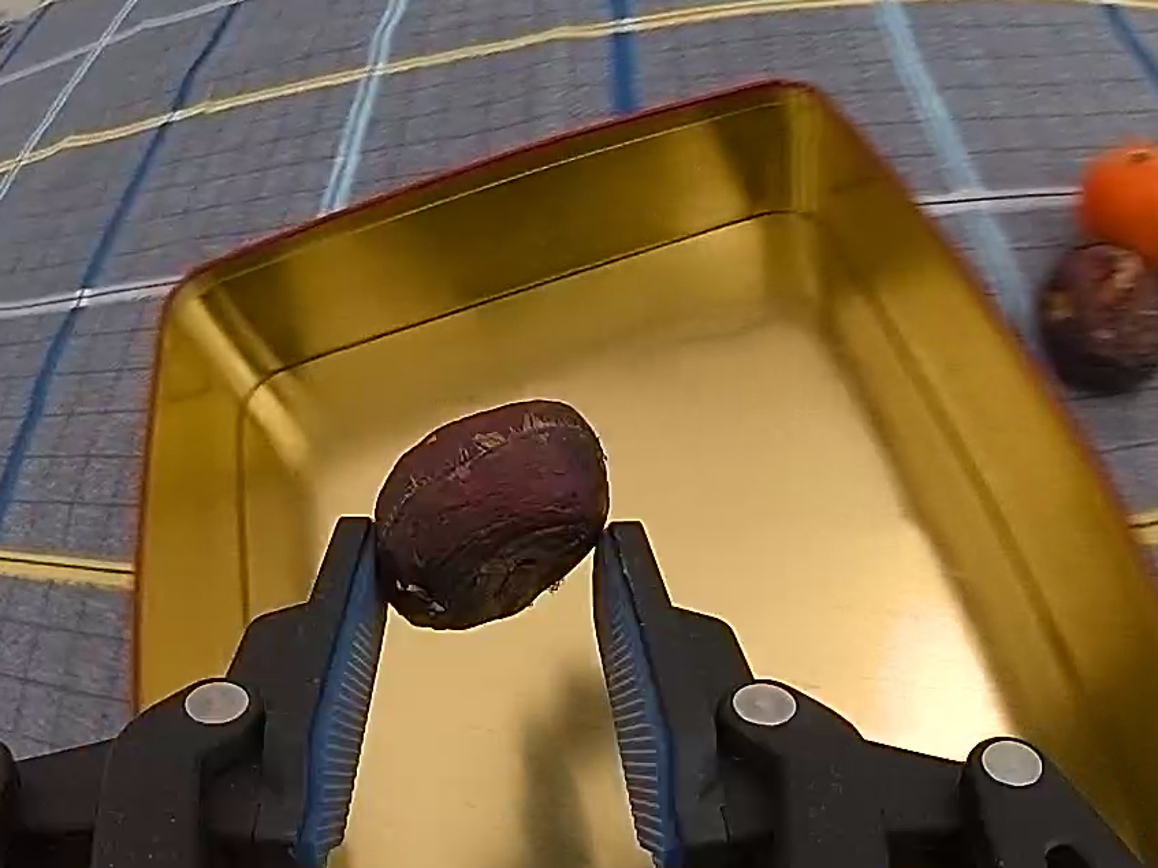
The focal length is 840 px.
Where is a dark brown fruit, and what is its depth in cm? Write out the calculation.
Pixel: (492, 506)
Edges: (378, 549), (607, 480)
Size in the image = √((607 − 378)² + (549 − 480)²) = 239 px
Physical size ≈ 3.2 cm
Depth = focal length × physical size ÷ size in the image = 840 × 3.2 ÷ 239 = 11.2 cm
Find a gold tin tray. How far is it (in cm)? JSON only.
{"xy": [849, 469], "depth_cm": 17.7}
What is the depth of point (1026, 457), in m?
0.133
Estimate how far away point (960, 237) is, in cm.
20.8
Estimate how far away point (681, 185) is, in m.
0.222
